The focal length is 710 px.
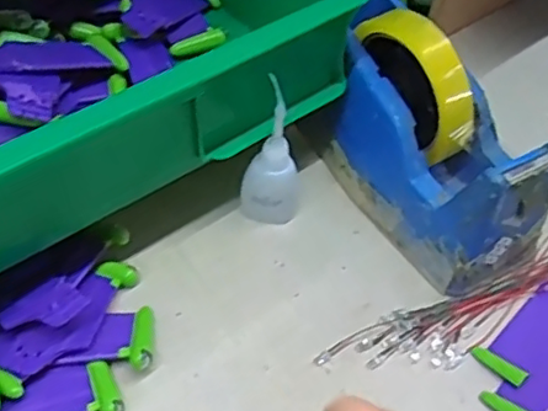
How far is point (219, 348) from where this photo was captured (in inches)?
15.99

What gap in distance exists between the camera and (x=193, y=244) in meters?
0.448

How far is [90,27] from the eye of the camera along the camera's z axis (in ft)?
1.481

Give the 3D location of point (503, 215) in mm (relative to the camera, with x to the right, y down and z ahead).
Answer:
(128, 6, 403)

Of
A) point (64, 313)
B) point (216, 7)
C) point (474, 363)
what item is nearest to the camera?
point (64, 313)

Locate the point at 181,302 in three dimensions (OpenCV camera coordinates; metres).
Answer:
(-0.055, 0.057, 0.421)

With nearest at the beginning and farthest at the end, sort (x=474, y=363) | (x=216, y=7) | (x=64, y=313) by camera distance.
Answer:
(x=64, y=313), (x=474, y=363), (x=216, y=7)

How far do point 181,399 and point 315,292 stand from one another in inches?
4.05

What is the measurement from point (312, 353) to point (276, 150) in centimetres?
12.0

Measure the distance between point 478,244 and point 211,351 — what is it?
6.44 inches

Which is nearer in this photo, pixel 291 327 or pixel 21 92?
pixel 21 92

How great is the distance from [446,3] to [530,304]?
253 mm

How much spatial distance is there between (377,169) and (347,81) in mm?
58

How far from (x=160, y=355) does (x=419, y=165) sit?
0.187 metres

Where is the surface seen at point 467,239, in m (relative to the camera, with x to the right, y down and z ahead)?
(0.109, 0.019, 0.405)

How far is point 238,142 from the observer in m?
0.410

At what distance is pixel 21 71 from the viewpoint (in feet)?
1.258

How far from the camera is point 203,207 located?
0.469 m

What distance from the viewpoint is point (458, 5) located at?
22.49 inches

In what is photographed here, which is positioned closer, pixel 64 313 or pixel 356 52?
pixel 64 313

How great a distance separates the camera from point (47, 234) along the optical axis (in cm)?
39.6

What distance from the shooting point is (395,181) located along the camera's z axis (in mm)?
440
